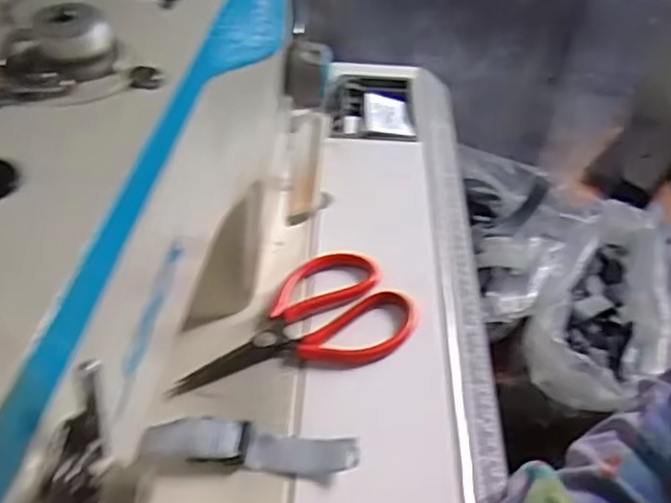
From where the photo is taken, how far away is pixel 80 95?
0.23 metres

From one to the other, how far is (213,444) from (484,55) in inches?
28.57

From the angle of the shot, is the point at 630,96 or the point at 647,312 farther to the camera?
the point at 630,96

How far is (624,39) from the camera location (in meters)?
0.90

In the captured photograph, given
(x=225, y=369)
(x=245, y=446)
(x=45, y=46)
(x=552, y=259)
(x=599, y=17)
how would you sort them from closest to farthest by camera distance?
(x=45, y=46) < (x=245, y=446) < (x=225, y=369) < (x=552, y=259) < (x=599, y=17)

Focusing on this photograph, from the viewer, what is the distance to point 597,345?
33.73 inches

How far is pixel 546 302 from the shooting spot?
80.8 cm

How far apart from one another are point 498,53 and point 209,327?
65.8cm

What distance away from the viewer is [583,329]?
88.5cm

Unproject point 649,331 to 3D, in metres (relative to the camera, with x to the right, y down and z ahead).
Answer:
(0.391, 0.100, 0.850)

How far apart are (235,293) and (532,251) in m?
0.45

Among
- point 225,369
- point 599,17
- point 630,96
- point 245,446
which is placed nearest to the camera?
point 245,446

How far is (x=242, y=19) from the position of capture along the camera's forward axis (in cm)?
31.2

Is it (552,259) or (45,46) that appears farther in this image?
(552,259)

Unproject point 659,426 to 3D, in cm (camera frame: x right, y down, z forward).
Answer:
(16.9, 9.2, 35.7)

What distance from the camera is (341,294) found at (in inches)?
18.42

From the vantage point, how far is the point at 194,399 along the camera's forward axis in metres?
0.41

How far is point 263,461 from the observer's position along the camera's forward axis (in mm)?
380

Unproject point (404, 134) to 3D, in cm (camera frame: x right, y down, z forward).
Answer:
(6.3, -10.8, 62.8)

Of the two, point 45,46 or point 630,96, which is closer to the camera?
point 45,46

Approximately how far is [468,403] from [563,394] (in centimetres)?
42.9

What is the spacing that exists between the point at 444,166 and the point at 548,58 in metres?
0.40

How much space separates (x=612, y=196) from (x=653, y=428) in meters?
0.83
